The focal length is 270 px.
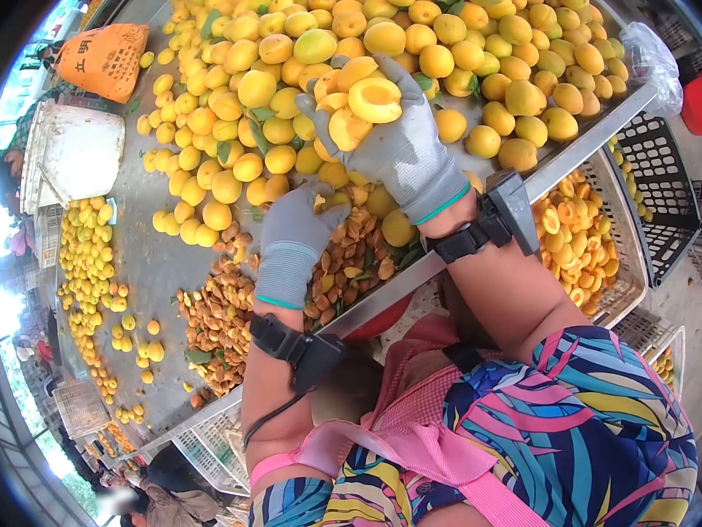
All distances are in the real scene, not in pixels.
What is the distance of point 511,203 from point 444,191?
5.7 centimetres

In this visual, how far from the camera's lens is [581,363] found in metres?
0.14

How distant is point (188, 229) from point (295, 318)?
284 mm

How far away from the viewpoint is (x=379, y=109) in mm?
190

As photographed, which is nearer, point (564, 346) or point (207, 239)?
point (564, 346)

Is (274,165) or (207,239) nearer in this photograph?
(274,165)

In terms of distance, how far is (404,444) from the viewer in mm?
217

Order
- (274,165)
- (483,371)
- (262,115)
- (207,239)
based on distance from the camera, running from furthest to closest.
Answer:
(207,239), (274,165), (262,115), (483,371)

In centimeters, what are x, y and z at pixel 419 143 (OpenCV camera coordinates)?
(5.3, -9.7, 19.8)

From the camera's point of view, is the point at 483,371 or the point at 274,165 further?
the point at 274,165

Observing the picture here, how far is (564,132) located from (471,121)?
0.14m

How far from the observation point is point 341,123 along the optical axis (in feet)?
0.69

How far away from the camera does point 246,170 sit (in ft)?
1.17

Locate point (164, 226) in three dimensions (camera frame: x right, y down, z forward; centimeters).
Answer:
(-35.8, -7.3, 42.2)

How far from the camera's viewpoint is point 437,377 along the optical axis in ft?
1.07

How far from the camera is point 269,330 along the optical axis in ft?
0.82

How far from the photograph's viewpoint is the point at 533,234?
0.595 feet

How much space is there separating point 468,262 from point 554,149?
0.25m

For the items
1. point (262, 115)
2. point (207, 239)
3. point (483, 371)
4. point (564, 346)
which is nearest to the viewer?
point (564, 346)

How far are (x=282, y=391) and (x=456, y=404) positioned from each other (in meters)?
0.18

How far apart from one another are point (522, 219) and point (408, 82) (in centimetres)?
14.9

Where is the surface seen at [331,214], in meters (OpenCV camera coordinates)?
(-0.022, -0.055, 0.305)

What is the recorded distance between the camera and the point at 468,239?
0.691 ft
